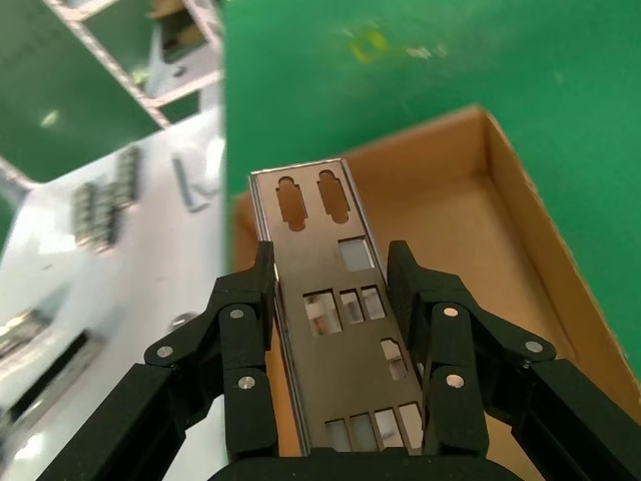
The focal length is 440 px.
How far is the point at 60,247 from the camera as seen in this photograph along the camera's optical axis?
2.051 feet

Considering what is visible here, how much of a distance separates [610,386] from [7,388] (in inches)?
24.38

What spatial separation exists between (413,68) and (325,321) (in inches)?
12.06

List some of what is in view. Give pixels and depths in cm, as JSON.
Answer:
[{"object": "box", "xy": [478, 251], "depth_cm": 28.6}, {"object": "plate", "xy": [317, 241], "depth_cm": 17.2}]

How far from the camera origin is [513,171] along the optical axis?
26.7 centimetres

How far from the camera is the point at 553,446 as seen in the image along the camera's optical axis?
96mm

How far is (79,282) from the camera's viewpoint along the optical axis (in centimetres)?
57.1

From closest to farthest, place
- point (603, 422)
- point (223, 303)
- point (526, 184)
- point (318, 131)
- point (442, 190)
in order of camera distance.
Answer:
point (603, 422) < point (223, 303) < point (526, 184) < point (442, 190) < point (318, 131)

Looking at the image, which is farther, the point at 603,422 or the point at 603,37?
the point at 603,37

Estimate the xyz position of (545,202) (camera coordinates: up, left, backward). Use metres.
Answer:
(0.024, -0.144, -0.286)

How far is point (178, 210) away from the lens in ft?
1.88

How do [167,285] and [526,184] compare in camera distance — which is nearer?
[526,184]

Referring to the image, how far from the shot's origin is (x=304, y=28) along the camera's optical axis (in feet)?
1.57

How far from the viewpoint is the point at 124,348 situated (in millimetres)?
484

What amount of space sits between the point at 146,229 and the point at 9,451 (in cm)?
29.8

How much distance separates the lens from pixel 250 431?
83 millimetres

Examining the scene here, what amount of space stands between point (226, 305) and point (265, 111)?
339mm

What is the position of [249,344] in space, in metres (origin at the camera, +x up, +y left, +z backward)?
(-0.025, 0.017, -0.106)
